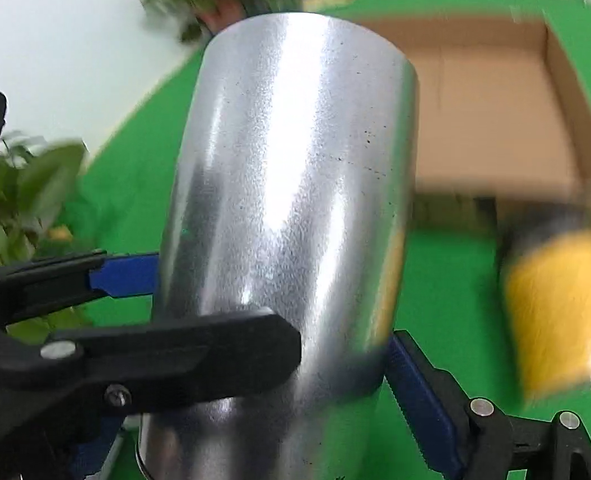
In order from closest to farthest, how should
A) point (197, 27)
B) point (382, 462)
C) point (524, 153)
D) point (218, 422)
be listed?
point (218, 422), point (382, 462), point (524, 153), point (197, 27)

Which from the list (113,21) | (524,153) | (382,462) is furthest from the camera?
(113,21)

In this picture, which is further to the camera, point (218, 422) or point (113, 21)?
point (113, 21)

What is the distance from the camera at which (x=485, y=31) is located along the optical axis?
392mm

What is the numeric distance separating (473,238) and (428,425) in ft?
0.764

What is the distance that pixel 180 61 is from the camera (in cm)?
96.6

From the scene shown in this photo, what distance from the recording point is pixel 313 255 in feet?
0.287

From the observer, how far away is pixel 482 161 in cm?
31.4

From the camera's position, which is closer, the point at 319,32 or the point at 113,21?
the point at 319,32

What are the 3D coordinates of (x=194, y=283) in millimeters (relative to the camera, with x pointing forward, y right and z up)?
(91, -27, -12)

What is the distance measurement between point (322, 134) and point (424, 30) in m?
0.497

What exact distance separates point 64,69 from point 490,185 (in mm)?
931

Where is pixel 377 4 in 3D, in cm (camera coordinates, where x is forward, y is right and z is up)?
(69.5, 21.7, 57.5)

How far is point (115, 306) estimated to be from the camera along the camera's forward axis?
1.331ft

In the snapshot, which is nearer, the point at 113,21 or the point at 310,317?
the point at 310,317

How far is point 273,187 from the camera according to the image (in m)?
0.087

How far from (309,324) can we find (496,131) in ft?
1.187

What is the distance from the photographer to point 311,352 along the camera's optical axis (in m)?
0.086

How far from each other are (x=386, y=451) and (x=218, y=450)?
0.174 meters

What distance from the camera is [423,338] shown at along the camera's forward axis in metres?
0.241

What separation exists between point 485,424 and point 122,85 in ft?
3.431

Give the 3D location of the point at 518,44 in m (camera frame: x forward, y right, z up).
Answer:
(0.379, 0.342, 0.288)

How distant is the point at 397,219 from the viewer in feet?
0.330
